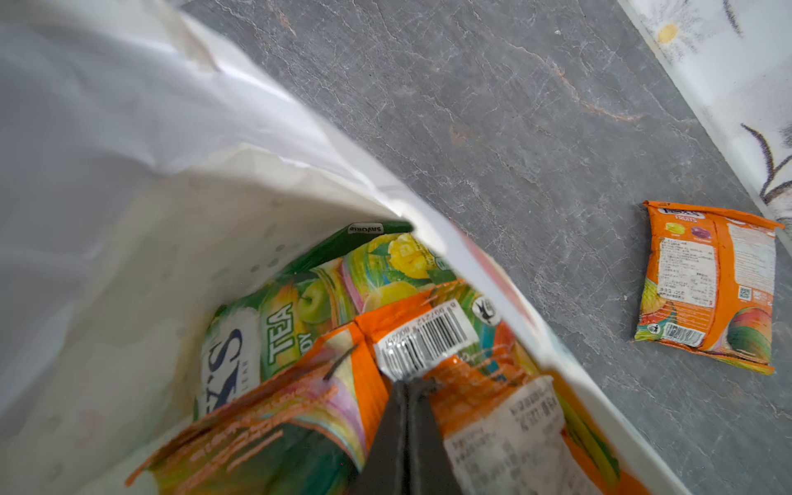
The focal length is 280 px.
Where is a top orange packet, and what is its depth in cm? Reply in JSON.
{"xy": [710, 272], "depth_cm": 27.6}
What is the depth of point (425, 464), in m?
0.061
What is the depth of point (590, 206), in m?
0.313
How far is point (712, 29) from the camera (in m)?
0.322
